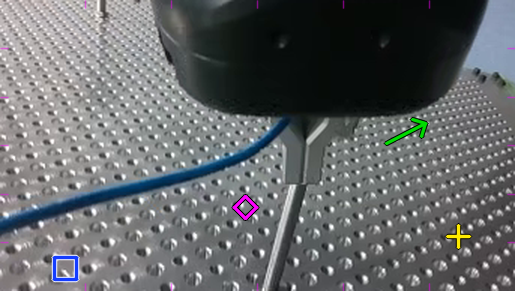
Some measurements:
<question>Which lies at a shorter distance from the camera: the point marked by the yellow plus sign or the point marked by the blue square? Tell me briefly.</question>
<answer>Going with the point marked by the blue square.</answer>
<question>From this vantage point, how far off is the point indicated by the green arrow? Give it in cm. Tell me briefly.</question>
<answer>48.2 centimetres or so.</answer>
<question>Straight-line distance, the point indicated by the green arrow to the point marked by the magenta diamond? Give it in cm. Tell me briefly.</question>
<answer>approx 27.1 centimetres</answer>
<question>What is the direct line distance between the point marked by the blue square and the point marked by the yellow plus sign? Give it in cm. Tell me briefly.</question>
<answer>~25.0 centimetres</answer>
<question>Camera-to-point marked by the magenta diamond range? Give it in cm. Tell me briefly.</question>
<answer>It's roughly 29.5 centimetres from the lens.</answer>
